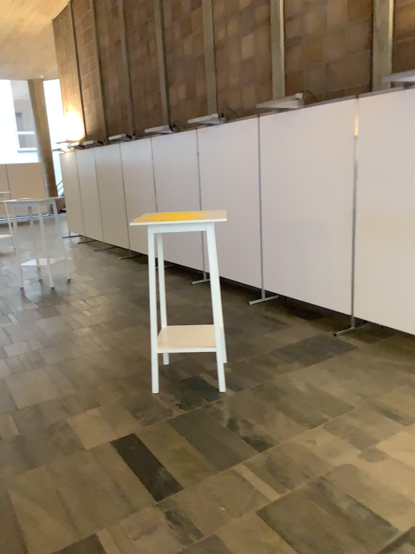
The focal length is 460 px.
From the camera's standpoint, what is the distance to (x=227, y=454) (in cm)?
242

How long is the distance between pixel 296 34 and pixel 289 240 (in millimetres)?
1961

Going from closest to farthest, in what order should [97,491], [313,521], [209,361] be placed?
[313,521] < [97,491] < [209,361]

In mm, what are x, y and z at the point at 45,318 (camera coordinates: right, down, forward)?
(-1705, 447, 4793)

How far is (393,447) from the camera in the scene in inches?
94.1

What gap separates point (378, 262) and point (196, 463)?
2244mm

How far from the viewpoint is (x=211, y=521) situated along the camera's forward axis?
196 cm

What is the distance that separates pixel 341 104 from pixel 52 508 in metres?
3.48

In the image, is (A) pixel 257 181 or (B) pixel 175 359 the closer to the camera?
(B) pixel 175 359

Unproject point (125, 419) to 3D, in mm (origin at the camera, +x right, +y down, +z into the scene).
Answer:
(-508, 884, 2807)

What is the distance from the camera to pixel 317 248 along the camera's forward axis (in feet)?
14.0

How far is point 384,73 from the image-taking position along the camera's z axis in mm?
3576

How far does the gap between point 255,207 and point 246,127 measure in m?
0.82

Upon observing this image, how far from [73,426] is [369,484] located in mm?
1686

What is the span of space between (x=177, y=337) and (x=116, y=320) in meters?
1.63

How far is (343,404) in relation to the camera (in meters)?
2.84

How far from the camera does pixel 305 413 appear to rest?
9.09ft

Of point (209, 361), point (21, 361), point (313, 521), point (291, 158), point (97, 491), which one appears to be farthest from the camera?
point (291, 158)

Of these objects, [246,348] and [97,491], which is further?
[246,348]

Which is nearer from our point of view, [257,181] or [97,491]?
[97,491]

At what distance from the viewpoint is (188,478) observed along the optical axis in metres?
2.25

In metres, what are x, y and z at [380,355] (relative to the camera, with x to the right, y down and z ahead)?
(1.32, 0.61, 3.51)

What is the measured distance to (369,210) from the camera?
368 centimetres
